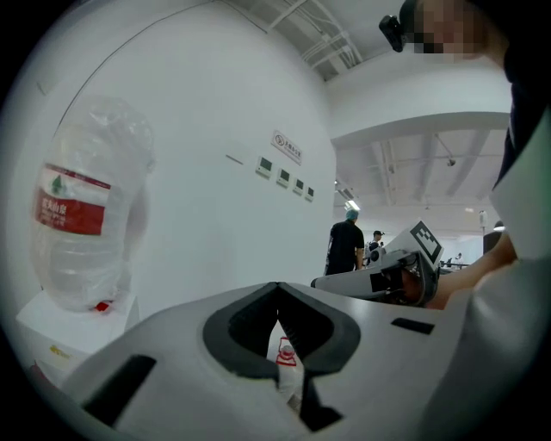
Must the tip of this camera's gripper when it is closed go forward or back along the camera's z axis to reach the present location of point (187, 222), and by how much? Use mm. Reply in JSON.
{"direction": "forward", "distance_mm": 299}

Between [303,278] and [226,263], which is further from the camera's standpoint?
[303,278]

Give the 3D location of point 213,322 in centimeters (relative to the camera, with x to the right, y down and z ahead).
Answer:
(-3.1, 5.1, 5.1)

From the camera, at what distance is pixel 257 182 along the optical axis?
598 millimetres

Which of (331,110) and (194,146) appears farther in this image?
(331,110)

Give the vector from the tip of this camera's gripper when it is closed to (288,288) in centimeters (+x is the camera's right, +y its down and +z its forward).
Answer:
(0.2, 0.0, -1.6)

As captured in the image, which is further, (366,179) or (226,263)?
(366,179)

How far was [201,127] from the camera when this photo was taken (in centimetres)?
40.9

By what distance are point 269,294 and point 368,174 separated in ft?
14.816

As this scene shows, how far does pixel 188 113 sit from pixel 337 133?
4.179 ft

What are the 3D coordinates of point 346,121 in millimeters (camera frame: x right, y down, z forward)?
(711, -1006, 1024)

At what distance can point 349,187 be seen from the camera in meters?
4.271

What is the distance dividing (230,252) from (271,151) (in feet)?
1.793

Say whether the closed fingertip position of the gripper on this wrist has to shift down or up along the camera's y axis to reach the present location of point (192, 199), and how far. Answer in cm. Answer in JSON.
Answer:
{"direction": "up", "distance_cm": 13.0}

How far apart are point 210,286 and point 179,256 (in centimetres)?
17.5

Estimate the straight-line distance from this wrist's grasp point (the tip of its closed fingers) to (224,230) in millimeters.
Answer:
448

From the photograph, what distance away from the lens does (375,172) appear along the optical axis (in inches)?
123.56

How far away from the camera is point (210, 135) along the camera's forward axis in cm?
43.6

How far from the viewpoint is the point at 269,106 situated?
0.620m

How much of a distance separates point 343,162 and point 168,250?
400.9 centimetres

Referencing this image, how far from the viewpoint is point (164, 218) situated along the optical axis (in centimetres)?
35.8

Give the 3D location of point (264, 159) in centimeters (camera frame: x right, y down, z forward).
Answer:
(-5.6, -30.6, 61.4)

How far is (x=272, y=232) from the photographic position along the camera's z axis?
0.667 meters

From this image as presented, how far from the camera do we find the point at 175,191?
376mm

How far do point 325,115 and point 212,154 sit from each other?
4.196 ft

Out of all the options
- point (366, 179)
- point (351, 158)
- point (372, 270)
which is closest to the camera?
point (372, 270)

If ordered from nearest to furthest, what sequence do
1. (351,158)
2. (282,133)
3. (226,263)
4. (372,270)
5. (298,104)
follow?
(372,270) → (226,263) → (282,133) → (298,104) → (351,158)
